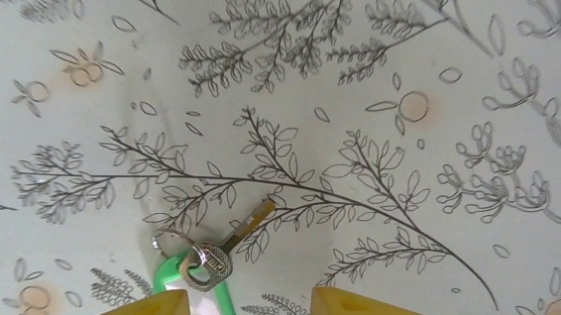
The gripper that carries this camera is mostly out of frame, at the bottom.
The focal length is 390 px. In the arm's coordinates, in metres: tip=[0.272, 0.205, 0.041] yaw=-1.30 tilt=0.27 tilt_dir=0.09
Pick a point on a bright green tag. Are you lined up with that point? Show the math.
Bright green tag: at (205, 314)
Going straight down, the gripper lands at: (245, 257)
Gap right in the image ≈ -0.014 m
Gap up in the image ≈ -0.019 m
Image right, in the arm's axes = (cos(yaw), sin(yaw)) = (cos(-1.30), sin(-1.30)) = (0.267, -0.964)
Image up, in the arm's axes = (-sin(yaw), cos(yaw)) = (0.964, 0.267)
Move = gap right × image right + gap up × image up = -0.014 × (0.267, -0.964) + (-0.019) × (0.964, 0.267) = (-0.022, 0.008) m
New position = tip + move = (0.272, 0.205) + (-0.022, 0.008) = (0.250, 0.213) m
Length of the move = √((-0.022)² + 0.008²) = 0.023 m
Lined up (within 0.02 m)? 0.023 ≥ 0.02, so no
